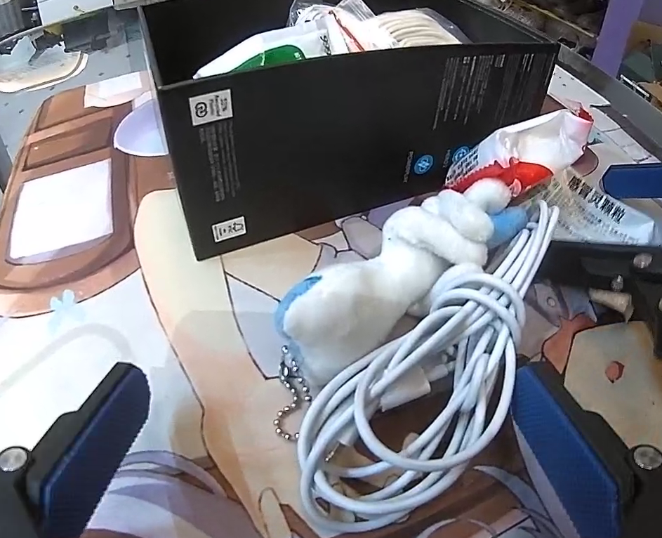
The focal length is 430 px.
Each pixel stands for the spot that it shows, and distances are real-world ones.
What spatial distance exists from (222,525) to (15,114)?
1.55m

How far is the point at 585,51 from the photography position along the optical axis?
4.135ft

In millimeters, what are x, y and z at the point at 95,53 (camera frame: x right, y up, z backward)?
(-955, 854, -1394)

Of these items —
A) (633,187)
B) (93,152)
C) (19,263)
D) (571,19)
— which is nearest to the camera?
(19,263)

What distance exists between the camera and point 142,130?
0.23 m

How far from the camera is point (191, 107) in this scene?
0.12 m

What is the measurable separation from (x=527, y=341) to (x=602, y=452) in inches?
3.31

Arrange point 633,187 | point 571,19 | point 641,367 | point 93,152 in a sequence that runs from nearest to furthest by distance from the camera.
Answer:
point 641,367 → point 633,187 → point 93,152 → point 571,19

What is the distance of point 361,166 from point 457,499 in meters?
0.12

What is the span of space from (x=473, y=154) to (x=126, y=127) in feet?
0.64

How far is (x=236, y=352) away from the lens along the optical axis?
14.0cm

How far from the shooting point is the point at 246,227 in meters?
0.16

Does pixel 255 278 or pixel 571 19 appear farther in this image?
pixel 571 19

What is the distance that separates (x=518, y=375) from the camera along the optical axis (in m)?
0.10

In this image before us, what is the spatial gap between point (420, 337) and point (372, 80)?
0.09 meters

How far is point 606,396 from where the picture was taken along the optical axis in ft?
0.43

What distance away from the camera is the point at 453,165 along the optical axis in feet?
0.62

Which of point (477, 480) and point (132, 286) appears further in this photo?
point (132, 286)

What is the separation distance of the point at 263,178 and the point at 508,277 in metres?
0.09

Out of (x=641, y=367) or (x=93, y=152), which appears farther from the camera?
(x=93, y=152)

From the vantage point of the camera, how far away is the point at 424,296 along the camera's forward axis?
0.432 ft

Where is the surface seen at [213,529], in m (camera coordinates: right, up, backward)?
(-0.033, -0.073, -0.102)

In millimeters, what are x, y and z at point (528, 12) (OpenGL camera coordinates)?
(852, 1080, -1463)
